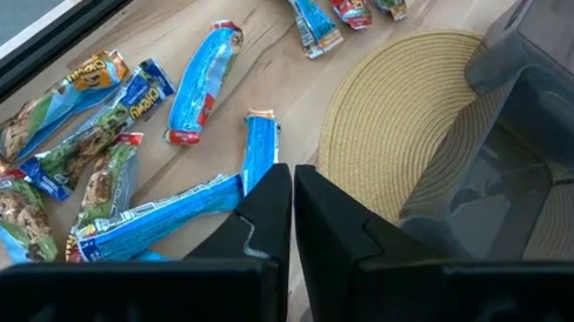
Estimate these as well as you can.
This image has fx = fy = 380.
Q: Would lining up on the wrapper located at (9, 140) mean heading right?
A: no
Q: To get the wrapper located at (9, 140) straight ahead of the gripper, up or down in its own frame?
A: down
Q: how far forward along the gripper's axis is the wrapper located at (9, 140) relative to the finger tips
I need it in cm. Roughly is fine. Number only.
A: 16
